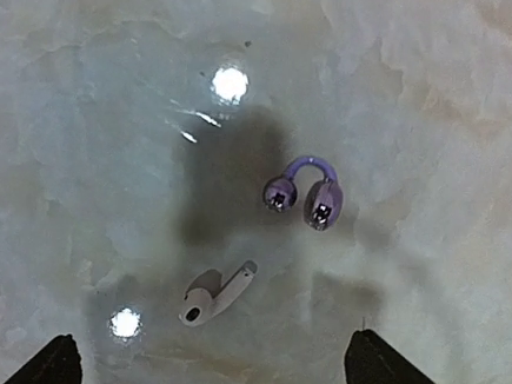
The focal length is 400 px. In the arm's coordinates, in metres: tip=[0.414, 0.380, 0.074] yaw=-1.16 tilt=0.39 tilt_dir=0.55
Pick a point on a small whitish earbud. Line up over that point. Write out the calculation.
Small whitish earbud: pixel (200, 306)
Going straight down, the gripper lands at: (221, 276)
Gap right in the picture ≈ -0.009 m
Gap up in the picture ≈ -0.013 m
Picture right, in the arm's axes = (cos(yaw), sin(yaw)) = (cos(-1.16), sin(-1.16)) = (0.399, -0.917)
Picture up, in the arm's axes = (-sin(yaw), cos(yaw)) = (0.917, 0.399)
Move = gap right · picture right + gap up · picture up = -0.009 · (0.399, -0.917) + (-0.013) · (0.917, 0.399) = (-0.016, 0.003) m
Goal = tip + move = (0.414, 0.380) + (-0.016, 0.003) = (0.398, 0.383) m
Distance to move = √((-0.016)² + 0.003²) = 0.016 m
Lined up before moving (within 0.02 m)? 0.016 < 0.02, so yes
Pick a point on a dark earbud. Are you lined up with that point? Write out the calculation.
Dark earbud: pixel (323, 203)
Going straight down, the gripper lands at: (221, 276)
Gap right in the picture ≈ 0.037 m
Gap up in the picture ≈ 0.032 m
Picture right, in the arm's axes = (cos(yaw), sin(yaw)) = (cos(-1.16), sin(-1.16)) = (0.399, -0.917)
Picture up, in the arm's axes = (-sin(yaw), cos(yaw)) = (0.917, 0.399)
Move = gap right · picture right + gap up · picture up = 0.037 · (0.399, -0.917) + 0.032 · (0.917, 0.399) = (0.044, -0.021) m
Goal = tip + move = (0.414, 0.380) + (0.044, -0.021) = (0.458, 0.359) m
Distance to move = √(0.044² + (-0.021)²) = 0.049 m
Lined up (within 0.02 m)? 0.049 ≥ 0.02, so no
